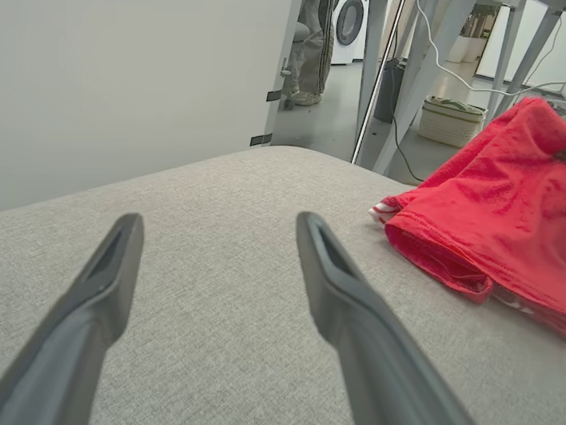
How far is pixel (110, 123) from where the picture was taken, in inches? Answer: About 22 in.
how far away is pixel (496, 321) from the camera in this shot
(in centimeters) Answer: About 33 cm.
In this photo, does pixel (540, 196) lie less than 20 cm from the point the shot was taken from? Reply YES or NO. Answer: NO.
